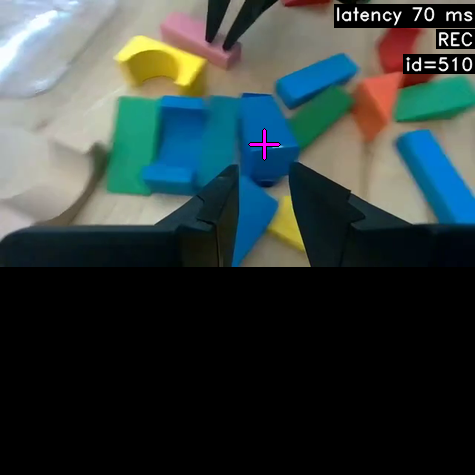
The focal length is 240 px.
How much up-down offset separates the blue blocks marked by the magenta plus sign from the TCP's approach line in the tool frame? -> up by 0.2 cm
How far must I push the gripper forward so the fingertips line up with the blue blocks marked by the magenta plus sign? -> 3.5 cm
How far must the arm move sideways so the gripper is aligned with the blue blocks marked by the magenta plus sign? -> right by 0.5 cm
